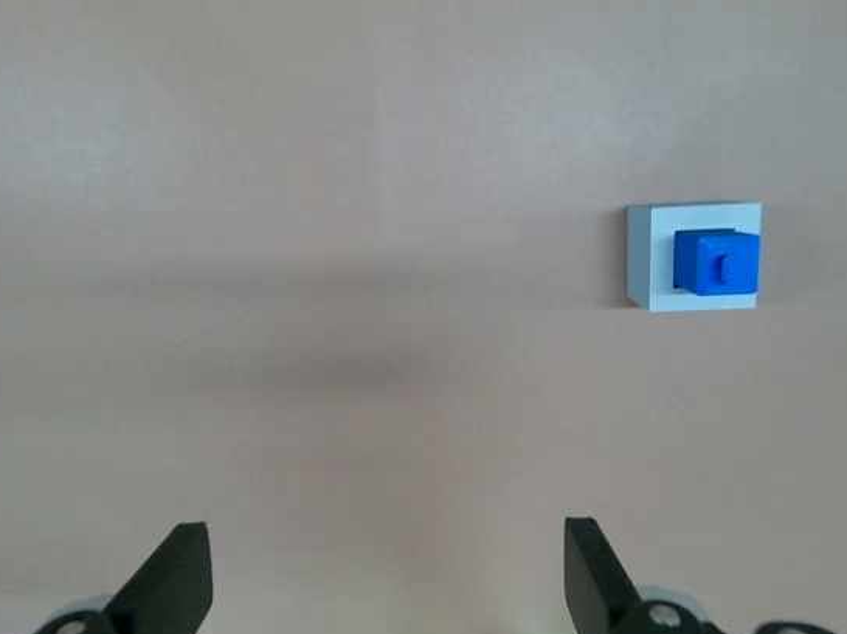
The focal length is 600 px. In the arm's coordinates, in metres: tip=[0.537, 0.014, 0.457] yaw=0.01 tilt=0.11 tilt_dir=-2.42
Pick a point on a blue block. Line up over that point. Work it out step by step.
Blue block: at (714, 259)
Where the gripper would land: (460, 272)
Gap right in the image ≈ 0.202 m
Gap up in the image ≈ 0.025 m
Image right, in the arm's axes = (cos(yaw), sin(yaw)) = (cos(0.01), sin(0.01)) = (1.000, 0.010)
Image up, in the arm's axes = (-sin(yaw), cos(yaw)) = (-0.010, 1.000)
Move = gap right × image right + gap up × image up = 0.202 × (1.000, 0.010) + 0.025 × (-0.010, 1.000) = (0.202, 0.027) m
New position = tip + move = (0.537, 0.014) + (0.202, 0.027) = (0.739, 0.041) m
Length of the move = √(0.202² + 0.027²) = 0.204 m
Lined up already (within 0.02 m)? 0.204 ≥ 0.02, so no
